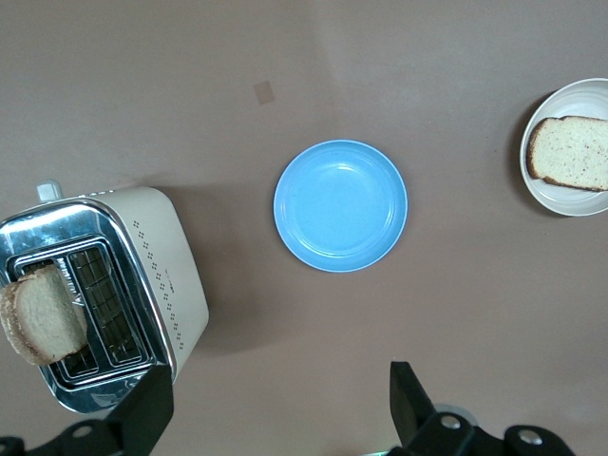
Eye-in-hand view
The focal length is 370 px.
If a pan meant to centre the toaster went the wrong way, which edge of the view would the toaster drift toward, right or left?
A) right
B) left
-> B
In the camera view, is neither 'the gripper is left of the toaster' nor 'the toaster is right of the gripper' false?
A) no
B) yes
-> A
